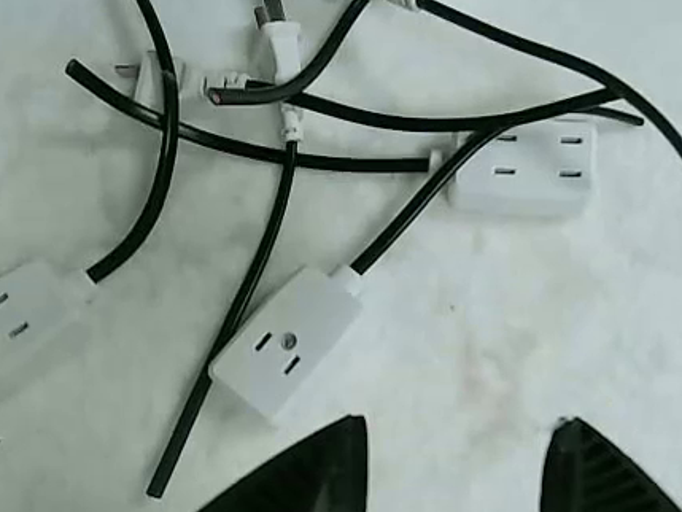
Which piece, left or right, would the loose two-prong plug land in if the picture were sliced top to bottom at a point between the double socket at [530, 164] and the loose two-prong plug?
left

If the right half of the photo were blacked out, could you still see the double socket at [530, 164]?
no

